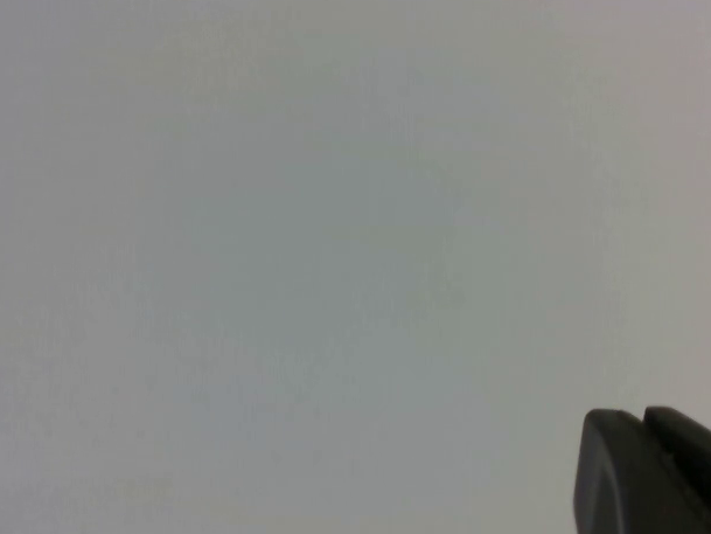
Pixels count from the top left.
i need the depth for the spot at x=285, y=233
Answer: 43.0 cm
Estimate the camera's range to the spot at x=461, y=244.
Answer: 43.0 cm
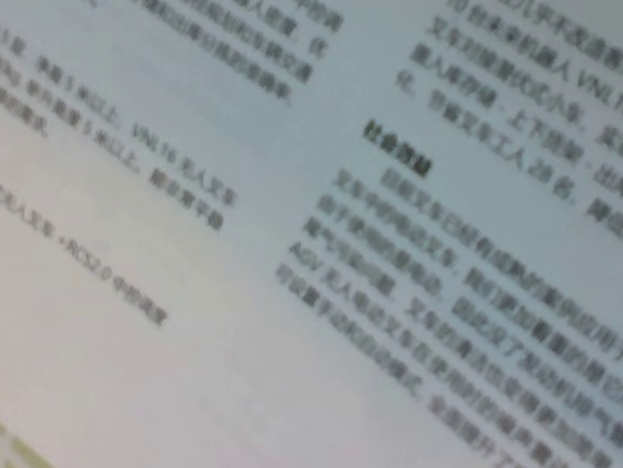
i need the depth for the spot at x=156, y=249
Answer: 15.5 cm
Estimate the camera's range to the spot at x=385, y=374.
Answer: 14.3 cm
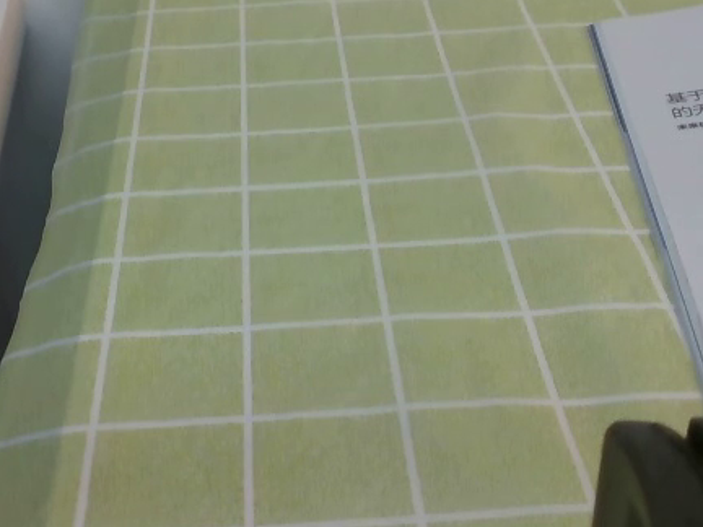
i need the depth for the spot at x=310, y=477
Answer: 28.7 cm
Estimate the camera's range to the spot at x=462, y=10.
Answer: 50.9 cm
